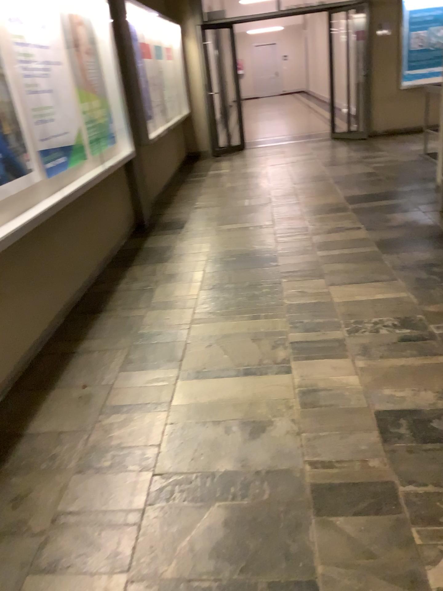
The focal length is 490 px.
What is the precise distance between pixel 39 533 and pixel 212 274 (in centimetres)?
232

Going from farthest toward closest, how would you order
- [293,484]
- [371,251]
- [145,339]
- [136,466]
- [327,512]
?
[371,251] → [145,339] → [136,466] → [293,484] → [327,512]

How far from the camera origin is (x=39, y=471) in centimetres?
198

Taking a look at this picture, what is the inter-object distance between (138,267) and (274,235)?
125 cm

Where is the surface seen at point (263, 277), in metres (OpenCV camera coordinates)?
(0.31, -0.09, 3.58)

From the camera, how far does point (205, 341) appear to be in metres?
2.80

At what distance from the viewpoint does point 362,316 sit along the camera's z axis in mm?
2859

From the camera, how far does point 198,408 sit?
2.24 m

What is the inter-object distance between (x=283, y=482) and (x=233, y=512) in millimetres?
219

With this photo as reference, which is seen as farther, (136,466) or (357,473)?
(136,466)

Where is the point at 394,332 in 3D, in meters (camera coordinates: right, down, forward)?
(0.95, 0.24, 2.65)

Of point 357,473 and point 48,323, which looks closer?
point 357,473

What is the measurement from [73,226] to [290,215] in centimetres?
229

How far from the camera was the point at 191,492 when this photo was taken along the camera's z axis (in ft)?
5.89

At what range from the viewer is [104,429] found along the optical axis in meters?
2.18

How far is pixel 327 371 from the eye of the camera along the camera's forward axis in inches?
94.3

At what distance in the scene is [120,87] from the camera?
4.72 m

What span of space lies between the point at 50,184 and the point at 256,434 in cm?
204

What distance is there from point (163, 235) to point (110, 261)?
0.74m

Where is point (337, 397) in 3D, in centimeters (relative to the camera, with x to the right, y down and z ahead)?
(53, 49, 220)

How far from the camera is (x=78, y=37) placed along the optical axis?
12.0 ft

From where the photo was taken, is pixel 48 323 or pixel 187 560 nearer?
pixel 187 560

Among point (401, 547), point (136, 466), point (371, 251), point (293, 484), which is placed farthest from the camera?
point (371, 251)
